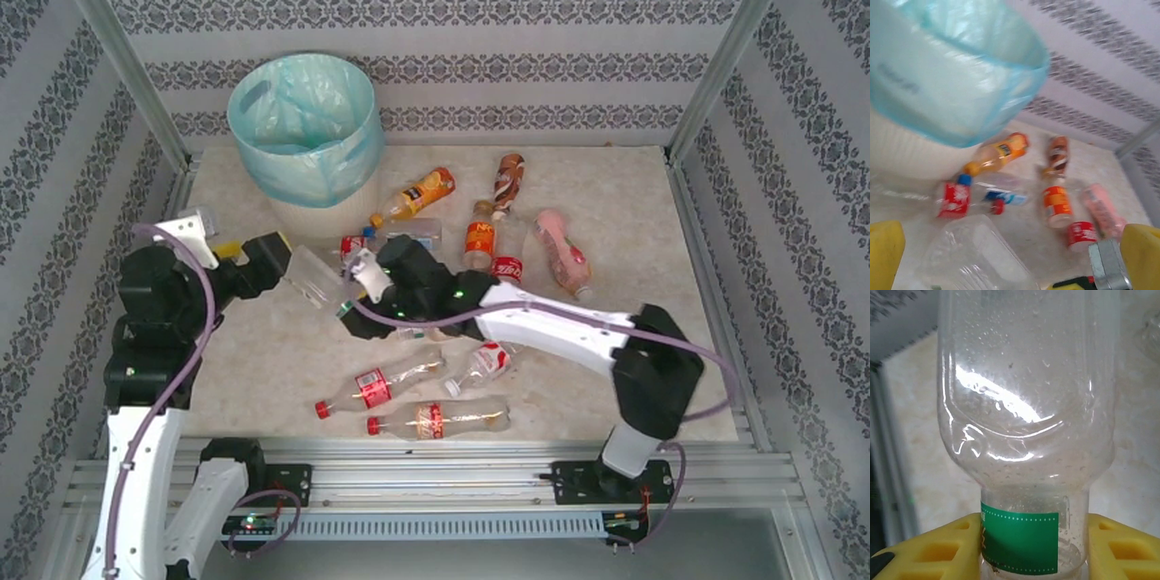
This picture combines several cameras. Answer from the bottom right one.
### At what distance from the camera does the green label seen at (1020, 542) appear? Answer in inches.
Depth: 2.0 in.

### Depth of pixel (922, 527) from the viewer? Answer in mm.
Approximately 297 mm.

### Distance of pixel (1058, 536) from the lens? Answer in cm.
Approximately 5.0 cm.

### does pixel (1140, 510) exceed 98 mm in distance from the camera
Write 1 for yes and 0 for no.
1

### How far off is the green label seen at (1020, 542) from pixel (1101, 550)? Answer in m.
Approximately 0.028 m.

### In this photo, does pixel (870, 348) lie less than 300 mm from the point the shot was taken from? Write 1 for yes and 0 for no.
0

